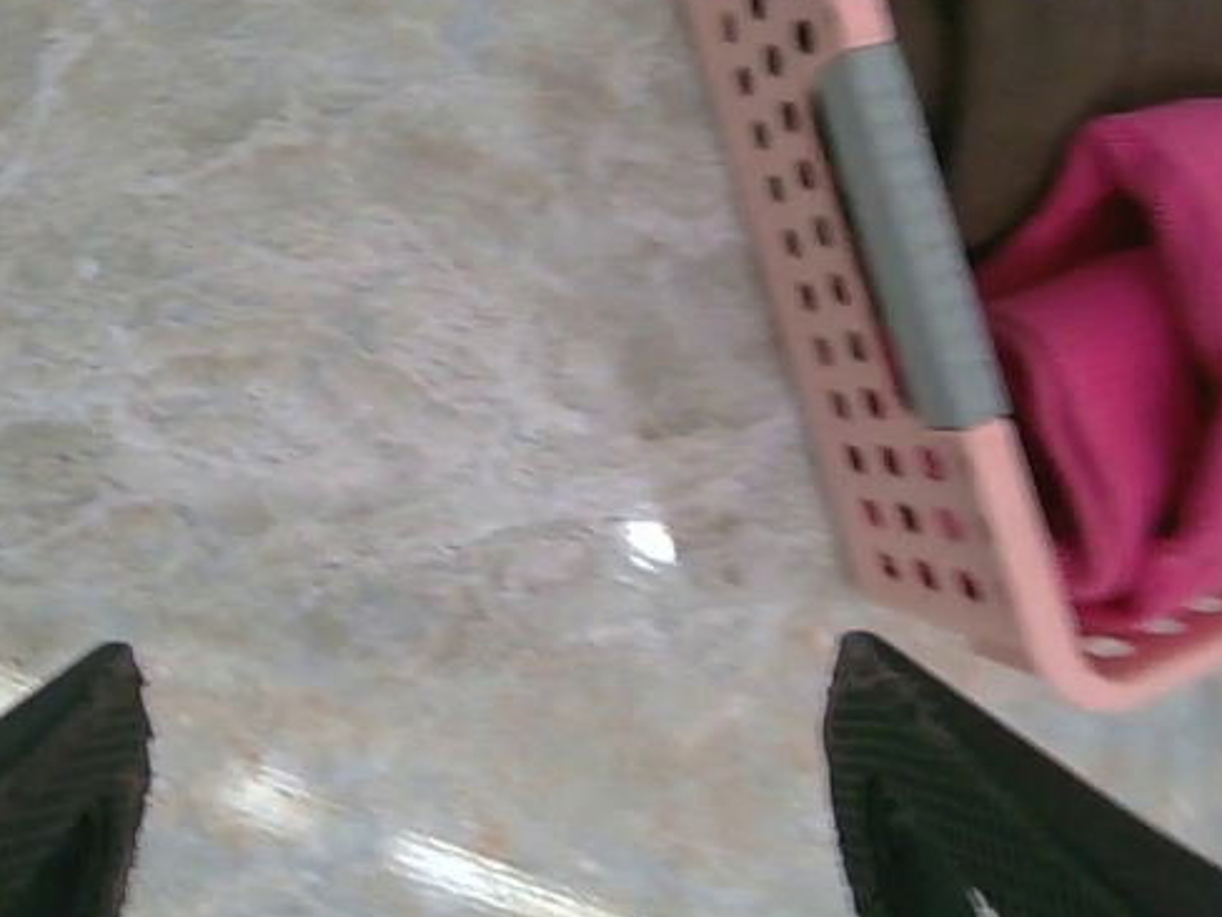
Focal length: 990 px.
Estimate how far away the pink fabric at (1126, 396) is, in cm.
20.4
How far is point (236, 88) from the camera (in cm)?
24.8
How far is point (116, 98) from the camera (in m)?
0.24
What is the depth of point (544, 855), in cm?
25.1
